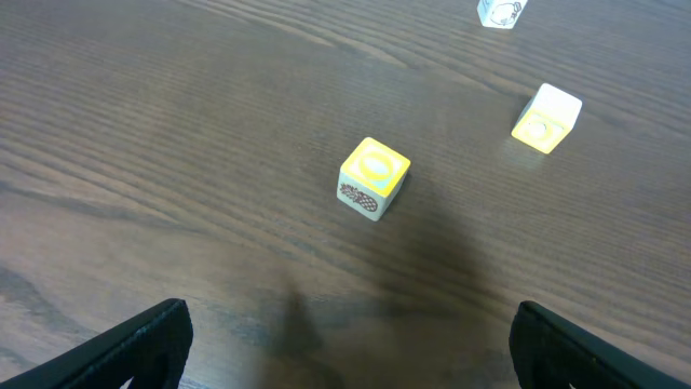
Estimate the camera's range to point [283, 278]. 19 cm
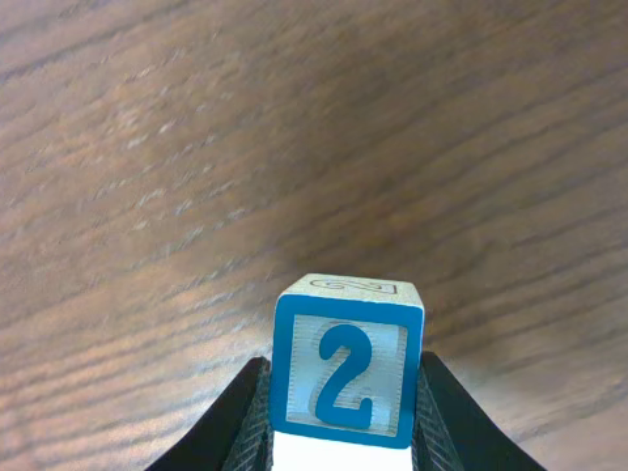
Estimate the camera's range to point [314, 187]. 11 cm
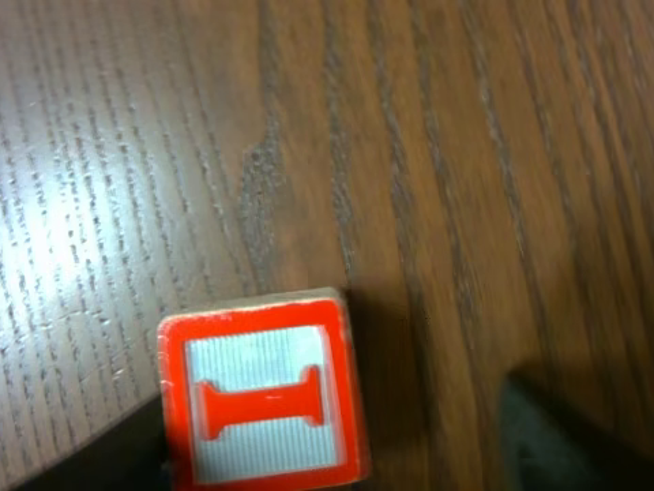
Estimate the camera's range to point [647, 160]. 10 cm
